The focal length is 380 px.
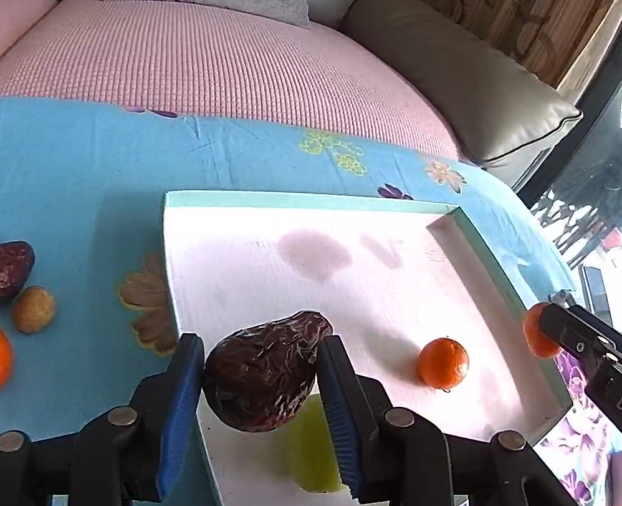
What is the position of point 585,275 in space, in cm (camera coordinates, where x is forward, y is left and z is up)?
(36.2, -32.3, -2.8)

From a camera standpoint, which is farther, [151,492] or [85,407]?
[85,407]

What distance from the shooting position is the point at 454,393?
248mm

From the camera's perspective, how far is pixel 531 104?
1.906 feet

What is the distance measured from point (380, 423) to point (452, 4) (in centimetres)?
135.0

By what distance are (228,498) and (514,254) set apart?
40.4 centimetres

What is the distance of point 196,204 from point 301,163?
0.142m

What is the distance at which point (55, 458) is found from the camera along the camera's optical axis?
0.198 ft

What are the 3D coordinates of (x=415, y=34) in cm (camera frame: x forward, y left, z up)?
(72.8, -24.7, 47.6)

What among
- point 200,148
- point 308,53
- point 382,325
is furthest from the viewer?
point 308,53

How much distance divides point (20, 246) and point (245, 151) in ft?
0.690

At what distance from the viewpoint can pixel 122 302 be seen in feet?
0.645

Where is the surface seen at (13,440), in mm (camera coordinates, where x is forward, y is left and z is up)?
(58, 63, -43)

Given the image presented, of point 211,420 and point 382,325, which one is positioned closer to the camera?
point 211,420

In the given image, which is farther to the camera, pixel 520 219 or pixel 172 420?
pixel 520 219

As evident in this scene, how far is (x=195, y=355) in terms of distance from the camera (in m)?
0.109

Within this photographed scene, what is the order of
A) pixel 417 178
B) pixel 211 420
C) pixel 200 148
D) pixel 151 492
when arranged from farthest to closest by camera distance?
1. pixel 417 178
2. pixel 200 148
3. pixel 211 420
4. pixel 151 492

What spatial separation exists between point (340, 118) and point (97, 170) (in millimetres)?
328

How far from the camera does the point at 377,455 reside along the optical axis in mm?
73

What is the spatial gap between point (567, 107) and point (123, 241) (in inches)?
31.32

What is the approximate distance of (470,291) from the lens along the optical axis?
1.087ft

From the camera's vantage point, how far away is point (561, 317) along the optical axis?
16.2 cm

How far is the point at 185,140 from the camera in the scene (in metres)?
0.307
